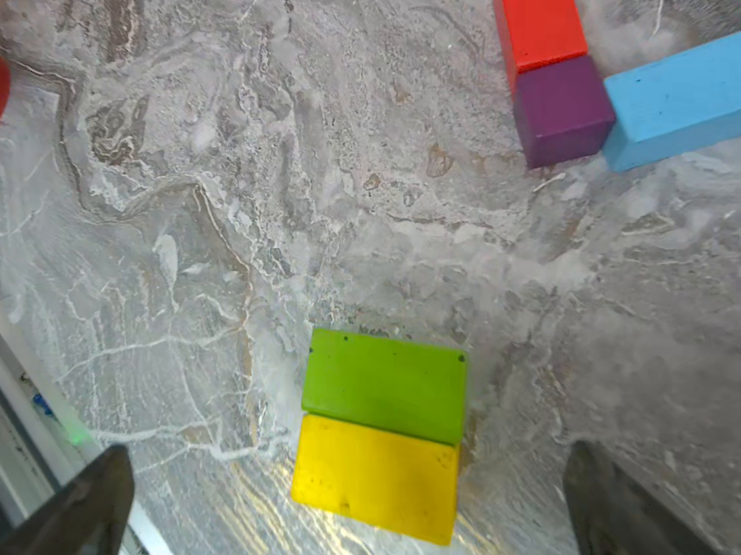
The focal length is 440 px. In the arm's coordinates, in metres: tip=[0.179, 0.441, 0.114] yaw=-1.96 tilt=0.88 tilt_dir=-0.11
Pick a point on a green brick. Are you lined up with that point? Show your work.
Green brick: at (375, 381)
Where the gripper would land if it went straight down: (413, 444)
Error right in the image: about -0.013 m
Error up in the image: about 0.019 m
Image right, in the arm's axes = (cos(yaw), sin(yaw)) = (cos(-1.96), sin(-1.96)) = (-0.379, -0.925)
Image up, in the arm's axes = (-sin(yaw), cos(yaw)) = (0.925, -0.379)
Move = error right * image right + error up * image up = -0.013 * (-0.379, -0.925) + 0.019 * (0.925, -0.379) = (0.023, 0.005) m
New position = tip + move = (0.179, 0.441) + (0.023, 0.005) = (0.202, 0.446) m
Length of the move = sqrt(0.023^2 + 0.005^2) = 0.024 m
Lined up (within 0.02 m)? 0.024 >= 0.02, so no
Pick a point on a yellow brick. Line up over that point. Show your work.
Yellow brick: at (379, 477)
Where the gripper would land if it went straight down: (413, 444)
Error right in the image: about -0.012 m
Error up in the image: about -0.010 m
Image right, in the arm's axes = (cos(yaw), sin(yaw)) = (cos(-1.96), sin(-1.96)) = (-0.379, -0.925)
Image up, in the arm's axes = (-sin(yaw), cos(yaw)) = (0.925, -0.379)
Move = error right * image right + error up * image up = -0.012 * (-0.379, -0.925) + (-0.010) * (0.925, -0.379) = (-0.005, 0.015) m
New position = tip + move = (0.179, 0.441) + (-0.005, 0.015) = (0.174, 0.456) m
Length of the move = sqrt((-0.005)^2 + 0.015^2) = 0.016 m
Already lined up (within 0.02 m)? 0.016 < 0.02, so yes
